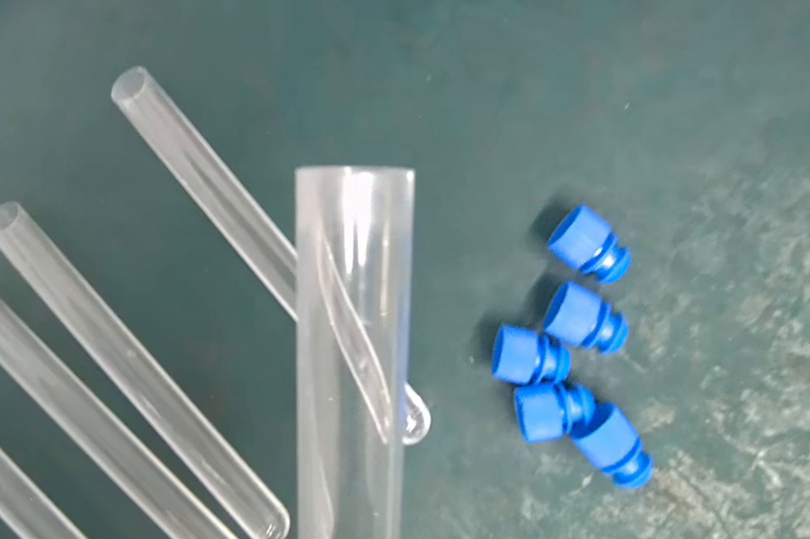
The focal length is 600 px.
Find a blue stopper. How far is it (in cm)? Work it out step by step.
Position in the image: (584, 240)
Opposite edges: (562, 222), (623, 274)
Size in the image = √((623 - 562)² + (274 - 222)²) = 80 px
True size ≈ 2.3 cm
Depth = focal length × true size / size in the image = 600 × 2.3 / 80 = 17.2 cm
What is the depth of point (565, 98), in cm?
18.0
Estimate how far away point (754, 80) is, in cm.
16.8
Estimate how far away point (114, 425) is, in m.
0.22
